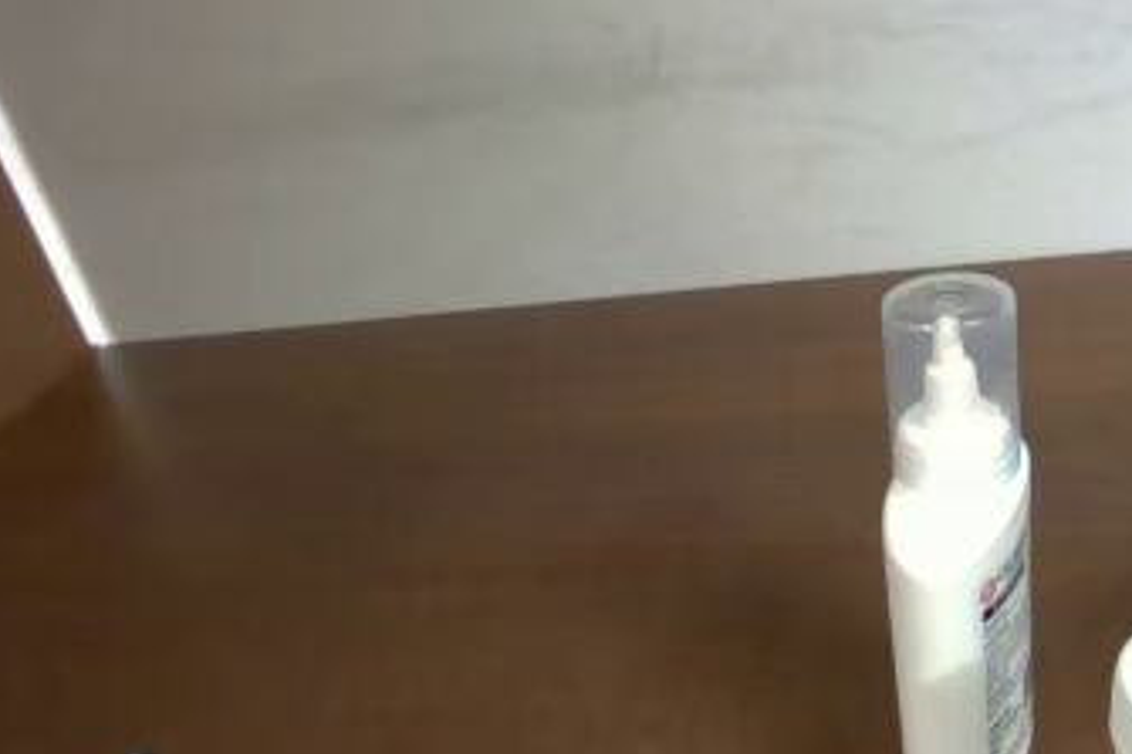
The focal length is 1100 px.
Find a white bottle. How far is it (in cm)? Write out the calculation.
Location: (957, 498)
Endpoints: (887, 550), (1029, 548)
Apparent size = √((1029 - 887)² + (550 - 548)²) = 142 px
Real size ≈ 3.4 cm
Depth = focal length × real size / apparent size = 1100 × 3.4 / 142 = 26.3 cm
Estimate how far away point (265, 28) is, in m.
0.62
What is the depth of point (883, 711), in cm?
33.7
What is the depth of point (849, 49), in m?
0.58
